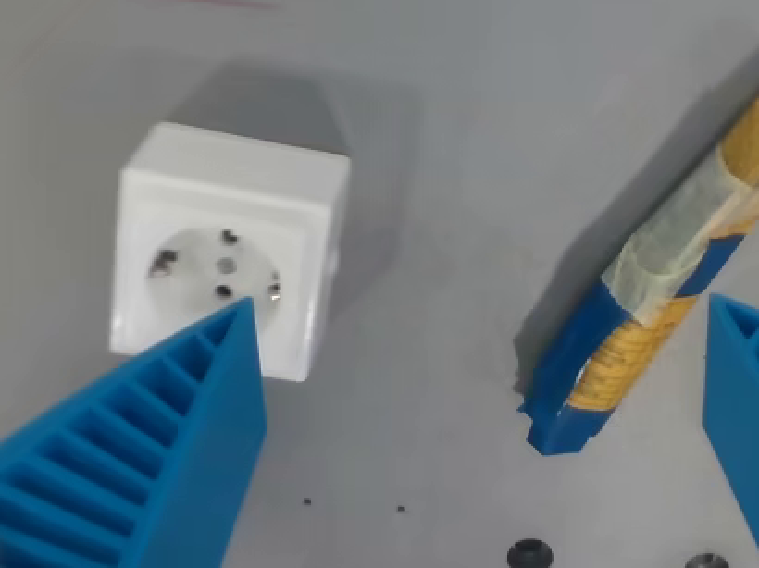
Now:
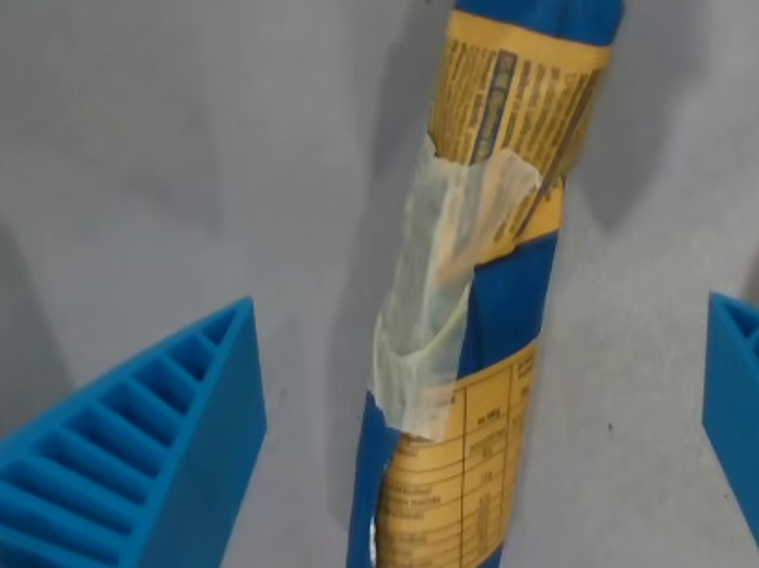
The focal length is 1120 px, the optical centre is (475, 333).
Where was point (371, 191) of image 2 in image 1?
[648, 164]
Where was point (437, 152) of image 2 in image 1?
[729, 170]
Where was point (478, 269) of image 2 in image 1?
[711, 241]
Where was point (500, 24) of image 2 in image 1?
out of view
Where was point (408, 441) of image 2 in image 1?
[630, 322]
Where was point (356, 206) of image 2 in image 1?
[635, 169]
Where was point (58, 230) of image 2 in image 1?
[453, 108]
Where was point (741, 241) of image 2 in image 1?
out of view
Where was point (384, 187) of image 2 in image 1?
[656, 166]
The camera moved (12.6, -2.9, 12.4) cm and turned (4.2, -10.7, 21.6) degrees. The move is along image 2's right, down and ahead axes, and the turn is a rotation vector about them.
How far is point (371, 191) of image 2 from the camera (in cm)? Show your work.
In image 1: (648, 164)
Lens distortion: small
Corrected for the turn = (648, 164) rotated by (-4.2, 10.7, -21.6) degrees = (800, 147)
Shift in x = 800 - 371 = 429 px
Pixels from centre = 800 - 475 = 325 px
Depth = (focal length * move right - pixels from centre * move ahead) / shift = (1120 * 12.6 - 325 * 12.4) / 429 = (14112 - 4030) / 429 = 10082 / 429 = 23.5 cm
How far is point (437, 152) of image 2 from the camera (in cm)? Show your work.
In image 1: (729, 170)
Lens distortion: small
Corrected for the turn = (729, 170) rotated by (-4.2, 10.7, -21.6) degrees = (884, 119)
Shift in x = 884 - 437 = 447 px
Pixels from centre = 884 - 475 = 409 px
Depth = (focal length * move right - pixels from centre * move ahead) / shift = (1120 * 12.6 - 409 * 12.4) / 447 = (14112 - 5071.6) / 447 = 9040.4 / 447 = 20.2 cm
